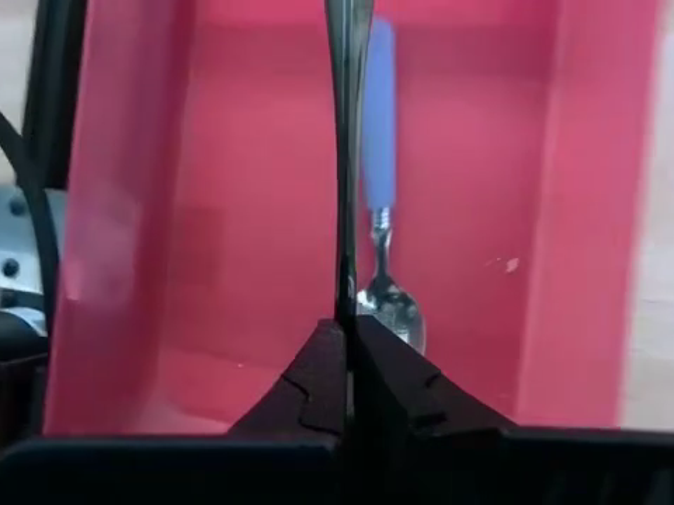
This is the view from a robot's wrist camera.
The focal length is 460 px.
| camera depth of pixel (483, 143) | 205 mm |
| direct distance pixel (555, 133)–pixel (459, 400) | 169 mm |
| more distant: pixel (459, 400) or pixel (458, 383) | Pixel (458, 383) |
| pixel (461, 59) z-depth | 208 mm |
